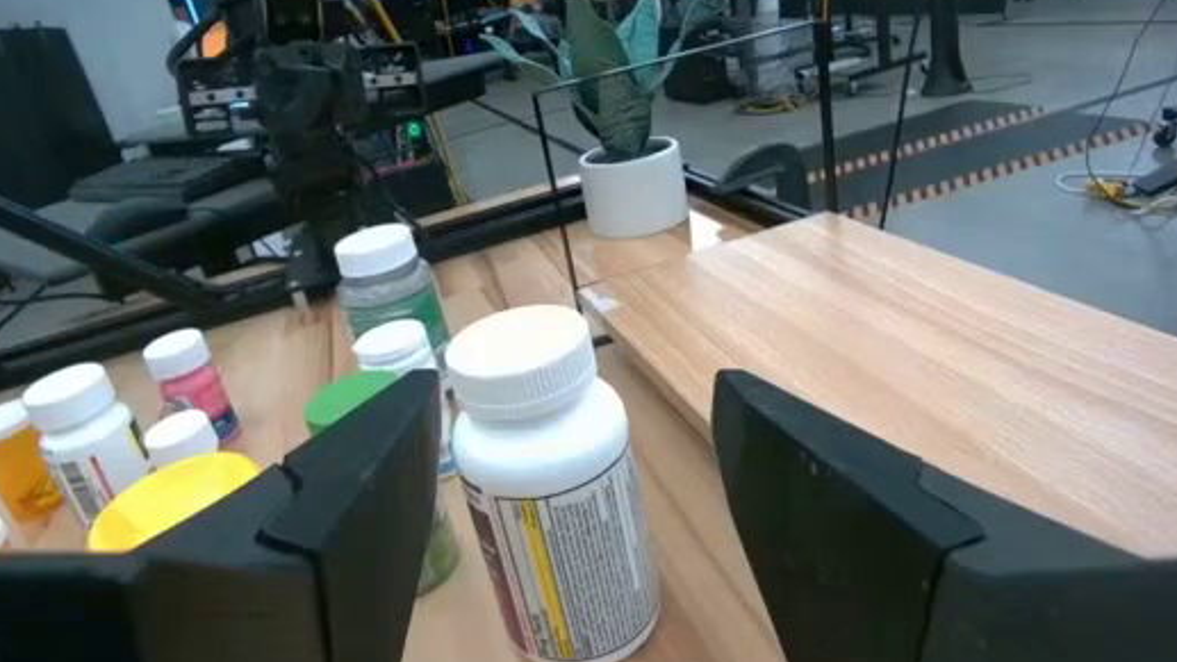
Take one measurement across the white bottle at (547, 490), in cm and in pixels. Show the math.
Actual size ≈ 5.9 cm
Opposite edges: (472, 509), (636, 468)
Size in the image = √((636 - 472)² + (509 - 468)²) = 169 px
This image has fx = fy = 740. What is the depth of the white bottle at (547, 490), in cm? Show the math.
Distance from the camera = focal length × actual size / size in the image = 740 × 5.9 / 169 = 25.8 cm
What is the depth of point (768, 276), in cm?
45.6
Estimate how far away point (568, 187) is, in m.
0.829
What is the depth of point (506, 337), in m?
0.256
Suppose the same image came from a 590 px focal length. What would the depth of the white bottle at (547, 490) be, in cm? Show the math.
Distance from the camera = focal length × actual size / size in the image = 590 × 5.9 / 169 = 20.6 cm
